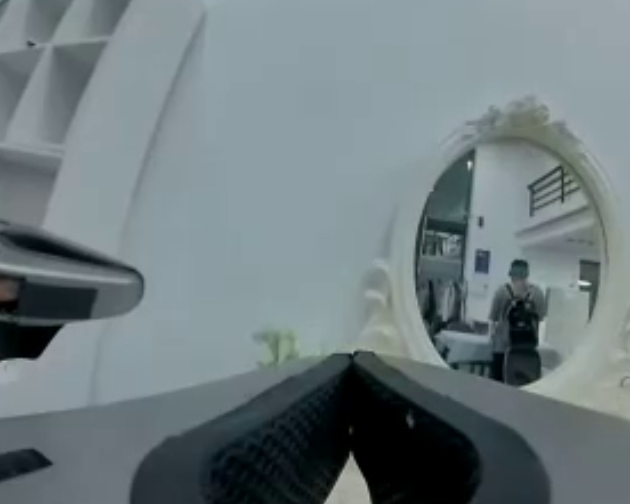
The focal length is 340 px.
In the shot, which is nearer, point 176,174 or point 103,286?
point 103,286

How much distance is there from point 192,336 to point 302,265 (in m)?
0.31

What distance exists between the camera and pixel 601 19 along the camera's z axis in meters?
0.66

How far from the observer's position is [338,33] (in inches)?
31.92

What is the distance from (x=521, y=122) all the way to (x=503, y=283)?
0.36 metres

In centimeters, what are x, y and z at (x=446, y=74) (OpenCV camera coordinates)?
(32.5, -43.5, 73.8)

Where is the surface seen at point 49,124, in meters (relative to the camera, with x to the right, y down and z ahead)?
(-0.751, -0.324, 0.796)

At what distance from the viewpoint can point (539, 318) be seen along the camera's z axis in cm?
66.2

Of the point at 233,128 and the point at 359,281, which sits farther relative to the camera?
the point at 233,128

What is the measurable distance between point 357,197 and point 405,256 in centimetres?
17.9

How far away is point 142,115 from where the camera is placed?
2.736 ft

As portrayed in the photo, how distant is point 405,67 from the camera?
763 mm

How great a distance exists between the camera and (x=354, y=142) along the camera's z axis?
772mm

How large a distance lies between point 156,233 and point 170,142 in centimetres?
25.2

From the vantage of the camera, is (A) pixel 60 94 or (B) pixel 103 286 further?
(A) pixel 60 94

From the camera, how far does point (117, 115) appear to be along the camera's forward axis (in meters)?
0.75

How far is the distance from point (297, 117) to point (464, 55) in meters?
0.46

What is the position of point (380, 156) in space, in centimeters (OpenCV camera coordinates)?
(14.9, -21.8, 75.6)

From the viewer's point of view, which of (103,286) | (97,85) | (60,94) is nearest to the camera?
(103,286)

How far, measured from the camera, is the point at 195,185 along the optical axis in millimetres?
847

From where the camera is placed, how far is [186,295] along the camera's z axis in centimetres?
81.7

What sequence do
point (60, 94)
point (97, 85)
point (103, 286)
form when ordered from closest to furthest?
point (103, 286)
point (97, 85)
point (60, 94)

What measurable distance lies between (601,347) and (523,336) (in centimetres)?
16.6
